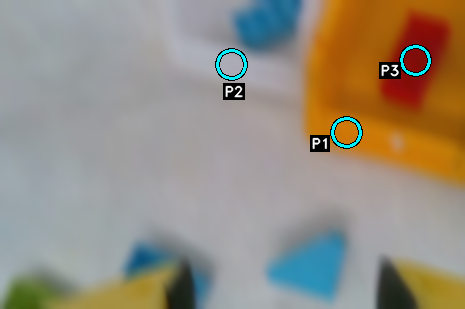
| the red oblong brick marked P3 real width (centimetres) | 3.2 |
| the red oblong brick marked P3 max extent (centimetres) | 6.8 |
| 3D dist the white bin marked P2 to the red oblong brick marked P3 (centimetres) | 13.9 |
